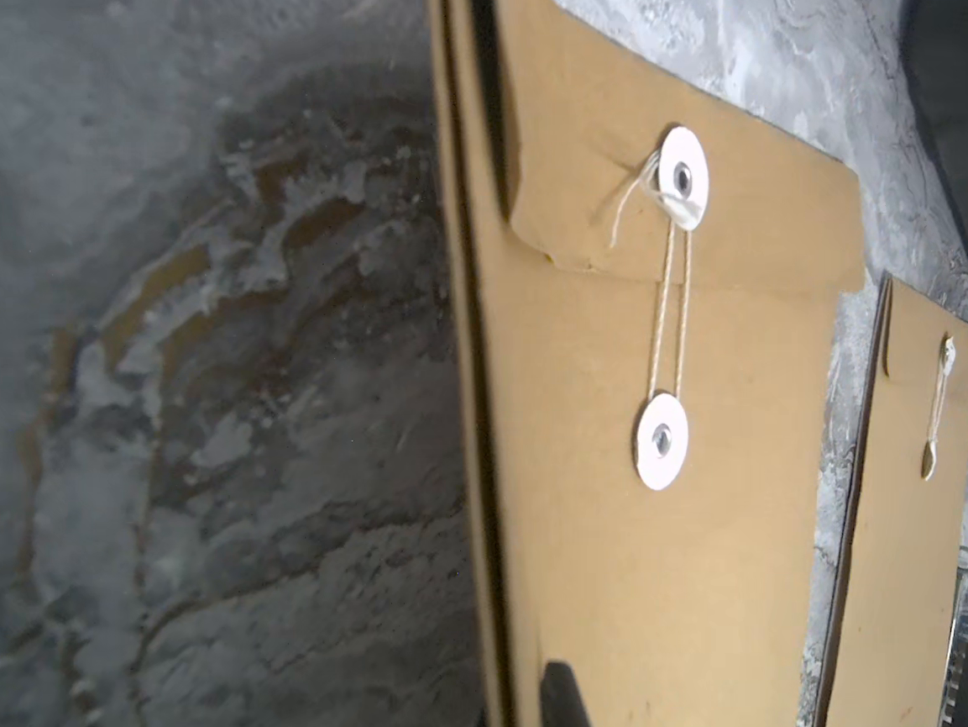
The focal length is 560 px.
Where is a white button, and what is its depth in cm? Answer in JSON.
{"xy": [664, 423], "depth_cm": 15.9}
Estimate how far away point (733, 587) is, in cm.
20.0
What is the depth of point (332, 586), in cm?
10.1
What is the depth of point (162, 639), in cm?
8.4
